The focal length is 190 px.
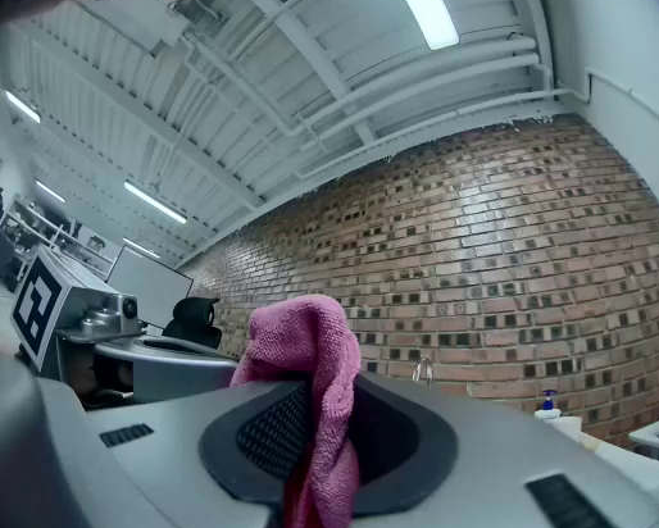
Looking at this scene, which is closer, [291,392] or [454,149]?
[291,392]

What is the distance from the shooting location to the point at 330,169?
1.756 meters

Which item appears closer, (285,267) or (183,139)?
(285,267)

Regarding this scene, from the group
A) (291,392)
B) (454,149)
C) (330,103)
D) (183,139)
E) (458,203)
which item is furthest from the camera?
(183,139)

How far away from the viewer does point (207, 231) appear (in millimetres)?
3500

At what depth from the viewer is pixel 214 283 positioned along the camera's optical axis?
2180 millimetres

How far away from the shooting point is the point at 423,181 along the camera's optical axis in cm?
107.4

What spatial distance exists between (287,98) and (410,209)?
152.8 centimetres

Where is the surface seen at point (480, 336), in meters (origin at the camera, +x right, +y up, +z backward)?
(0.550, -0.258, -0.568)

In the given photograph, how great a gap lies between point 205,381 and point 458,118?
1920mm

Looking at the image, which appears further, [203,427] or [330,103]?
[330,103]

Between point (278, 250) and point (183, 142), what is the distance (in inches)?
71.49

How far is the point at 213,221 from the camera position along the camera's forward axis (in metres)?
3.209

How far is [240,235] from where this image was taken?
2.401 m

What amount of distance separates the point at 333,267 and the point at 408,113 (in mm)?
1531

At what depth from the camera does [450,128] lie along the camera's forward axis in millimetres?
1143

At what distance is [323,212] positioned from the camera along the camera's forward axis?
4.951 ft

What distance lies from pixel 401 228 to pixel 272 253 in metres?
1.111

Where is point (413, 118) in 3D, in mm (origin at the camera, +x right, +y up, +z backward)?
(740, 1314, -1437)

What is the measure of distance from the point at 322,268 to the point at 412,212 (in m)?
0.629

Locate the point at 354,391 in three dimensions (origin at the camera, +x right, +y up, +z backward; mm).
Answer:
(12, -63, -83)

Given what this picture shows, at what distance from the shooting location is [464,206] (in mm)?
839

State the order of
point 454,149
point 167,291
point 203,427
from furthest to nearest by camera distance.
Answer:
point 167,291 > point 454,149 > point 203,427
